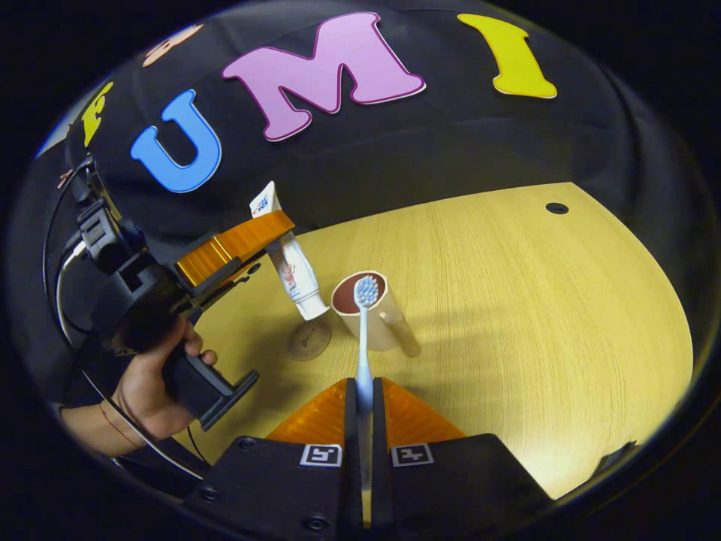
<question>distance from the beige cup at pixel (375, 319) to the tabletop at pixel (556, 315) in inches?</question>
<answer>8.8in</answer>
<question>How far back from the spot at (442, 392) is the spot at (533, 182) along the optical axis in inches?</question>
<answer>8.5in</answer>
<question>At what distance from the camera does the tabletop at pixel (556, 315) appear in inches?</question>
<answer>8.6in</answer>
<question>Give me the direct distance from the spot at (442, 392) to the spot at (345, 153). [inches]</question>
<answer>20.4in</answer>
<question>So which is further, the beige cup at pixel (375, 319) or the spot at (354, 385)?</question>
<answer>the beige cup at pixel (375, 319)</answer>
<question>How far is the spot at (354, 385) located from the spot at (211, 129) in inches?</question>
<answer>24.9in</answer>
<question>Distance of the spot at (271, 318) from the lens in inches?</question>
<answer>18.4in</answer>
